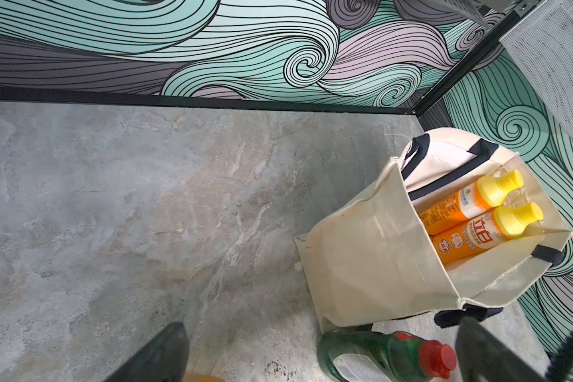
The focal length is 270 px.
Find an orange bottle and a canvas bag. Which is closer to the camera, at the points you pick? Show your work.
Orange bottle: pixel (485, 193), depth ≈ 47.2 cm
Canvas bag: pixel (375, 273), depth ≈ 31.4 cm
Depths: 31.4 < 47.2
Closer to the camera: canvas bag
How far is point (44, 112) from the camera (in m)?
0.375
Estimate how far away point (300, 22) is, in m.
0.489
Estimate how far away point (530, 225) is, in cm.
44.0
